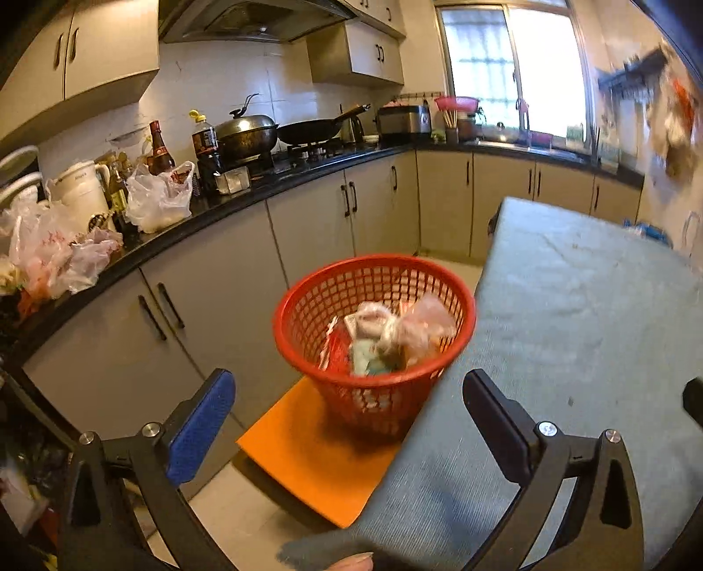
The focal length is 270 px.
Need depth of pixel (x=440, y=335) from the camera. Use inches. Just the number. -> 9.5
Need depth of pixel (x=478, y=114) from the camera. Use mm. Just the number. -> 1409
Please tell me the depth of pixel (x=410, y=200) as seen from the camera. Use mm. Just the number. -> 1516
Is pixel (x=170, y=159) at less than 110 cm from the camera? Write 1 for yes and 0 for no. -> 1
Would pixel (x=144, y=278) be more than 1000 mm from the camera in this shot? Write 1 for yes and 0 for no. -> 0
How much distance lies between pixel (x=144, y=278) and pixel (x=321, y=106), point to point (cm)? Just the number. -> 152.9
